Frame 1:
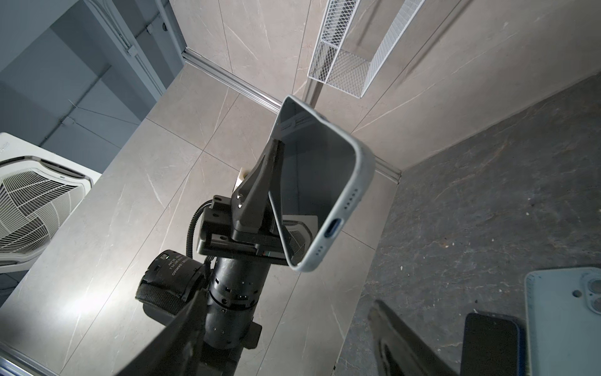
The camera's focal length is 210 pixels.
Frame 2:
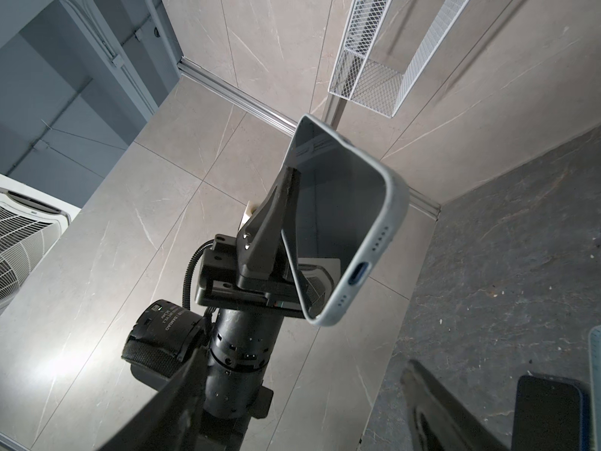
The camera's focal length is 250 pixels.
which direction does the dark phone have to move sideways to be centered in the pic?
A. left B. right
A
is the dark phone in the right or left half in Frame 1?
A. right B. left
A
